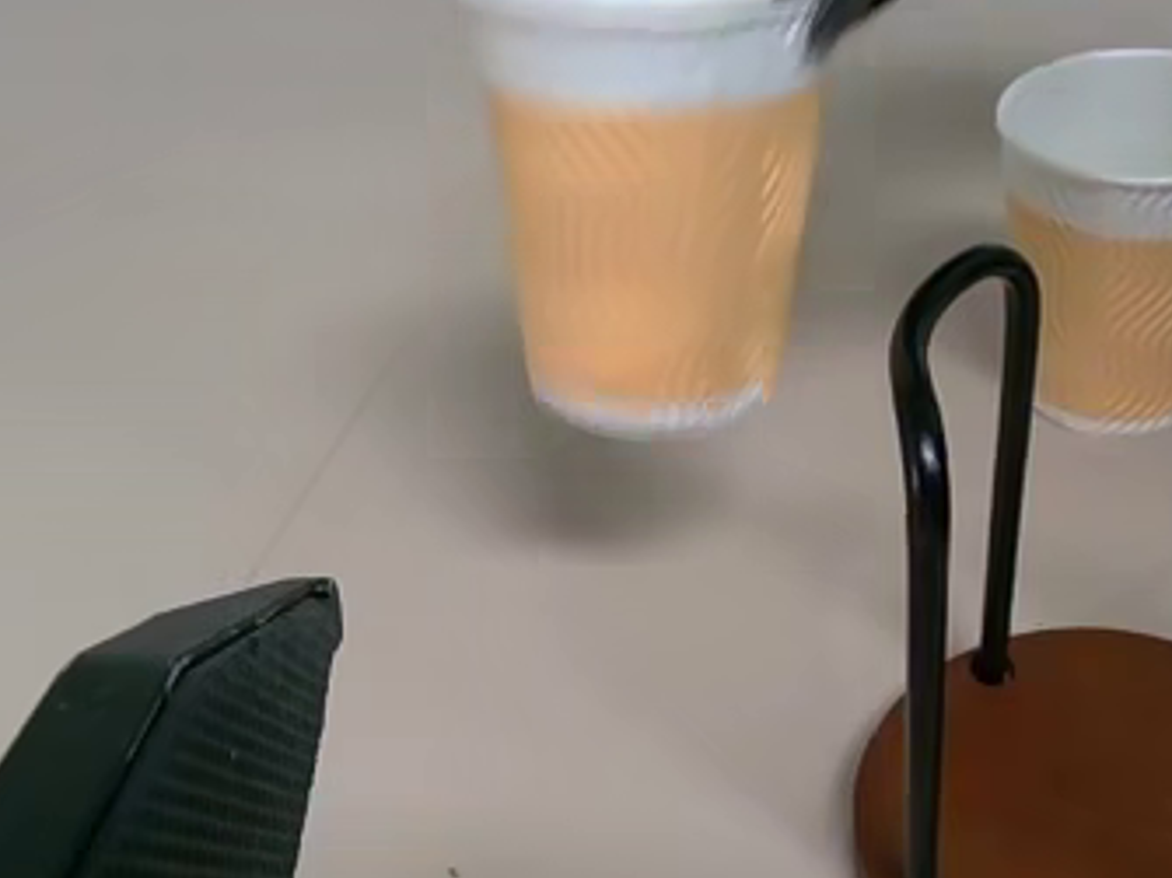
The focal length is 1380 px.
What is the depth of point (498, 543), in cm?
38.4
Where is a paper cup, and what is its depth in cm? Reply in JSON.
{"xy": [1107, 180], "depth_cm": 33.8}
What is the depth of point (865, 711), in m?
0.323
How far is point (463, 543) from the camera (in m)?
0.386
